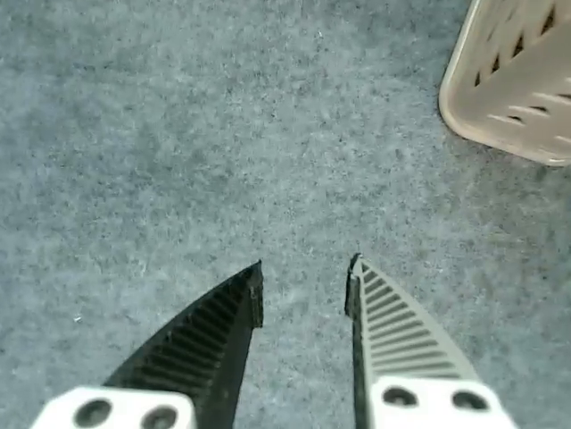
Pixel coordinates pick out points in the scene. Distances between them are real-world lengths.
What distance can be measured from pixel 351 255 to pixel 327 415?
0.075 m

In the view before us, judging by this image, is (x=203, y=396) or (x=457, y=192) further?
(x=457, y=192)

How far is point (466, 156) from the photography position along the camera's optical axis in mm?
180

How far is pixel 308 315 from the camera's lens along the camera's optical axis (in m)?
0.185

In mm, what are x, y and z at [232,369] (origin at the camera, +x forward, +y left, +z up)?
(102, 13, -39)

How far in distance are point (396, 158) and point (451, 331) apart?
0.081 meters

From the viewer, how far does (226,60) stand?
0.608 ft

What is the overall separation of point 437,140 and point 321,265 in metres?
0.076

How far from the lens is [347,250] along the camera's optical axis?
184 mm

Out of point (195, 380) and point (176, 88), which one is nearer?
point (195, 380)

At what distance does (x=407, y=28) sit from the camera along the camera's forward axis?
7.09 inches

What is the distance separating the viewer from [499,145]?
17.8cm

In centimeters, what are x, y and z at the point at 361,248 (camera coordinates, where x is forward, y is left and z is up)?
(18.3, -3.5, -1.6)

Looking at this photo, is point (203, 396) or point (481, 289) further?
point (481, 289)

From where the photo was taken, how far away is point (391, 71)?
7.12 inches

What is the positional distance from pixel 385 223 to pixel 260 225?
57 millimetres

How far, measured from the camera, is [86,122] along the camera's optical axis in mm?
190

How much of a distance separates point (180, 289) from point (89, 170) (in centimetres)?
7.0

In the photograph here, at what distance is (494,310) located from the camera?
18.0 cm

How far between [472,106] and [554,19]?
0.212 feet

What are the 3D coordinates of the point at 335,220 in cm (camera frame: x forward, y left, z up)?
(18.4, -2.3, -0.3)
